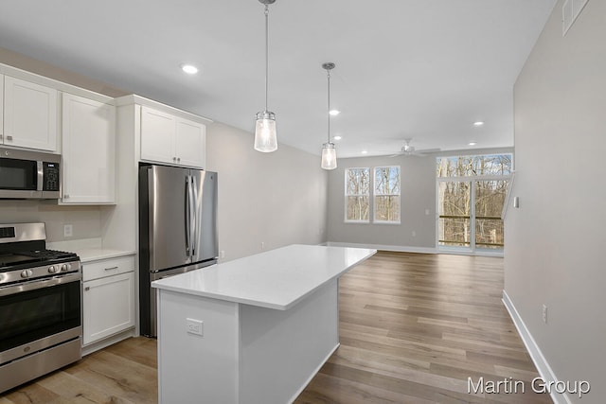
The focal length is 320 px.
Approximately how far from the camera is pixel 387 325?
3371 millimetres

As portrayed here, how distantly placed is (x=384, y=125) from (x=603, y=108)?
154 inches

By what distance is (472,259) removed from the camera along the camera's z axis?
7.00 metres

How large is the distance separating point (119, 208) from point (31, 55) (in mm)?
1500

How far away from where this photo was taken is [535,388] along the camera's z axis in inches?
88.6

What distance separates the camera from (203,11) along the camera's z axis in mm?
2154

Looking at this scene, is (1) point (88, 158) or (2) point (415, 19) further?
(1) point (88, 158)

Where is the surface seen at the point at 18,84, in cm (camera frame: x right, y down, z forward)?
(-218, -90, 242)

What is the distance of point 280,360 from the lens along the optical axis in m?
1.97

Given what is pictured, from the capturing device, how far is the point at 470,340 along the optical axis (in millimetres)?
3029

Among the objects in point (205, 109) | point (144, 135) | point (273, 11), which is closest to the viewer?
point (273, 11)

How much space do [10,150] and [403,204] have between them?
7756 mm

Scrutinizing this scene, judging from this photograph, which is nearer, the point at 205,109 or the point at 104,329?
the point at 104,329

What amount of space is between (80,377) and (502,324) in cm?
397

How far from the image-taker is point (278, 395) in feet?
6.42

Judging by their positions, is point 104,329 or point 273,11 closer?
point 273,11

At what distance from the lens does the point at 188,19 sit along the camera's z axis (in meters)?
2.24

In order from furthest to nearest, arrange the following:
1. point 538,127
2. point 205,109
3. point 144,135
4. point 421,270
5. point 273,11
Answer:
point 421,270 → point 205,109 → point 144,135 → point 538,127 → point 273,11

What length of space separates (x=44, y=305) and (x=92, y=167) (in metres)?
1.24

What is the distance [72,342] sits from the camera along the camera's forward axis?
8.38 ft

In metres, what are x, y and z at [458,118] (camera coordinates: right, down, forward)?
(2.44, -1.30, 4.93)

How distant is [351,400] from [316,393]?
0.25 m

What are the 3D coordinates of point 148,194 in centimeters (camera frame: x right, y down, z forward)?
(-152, -7, 309)
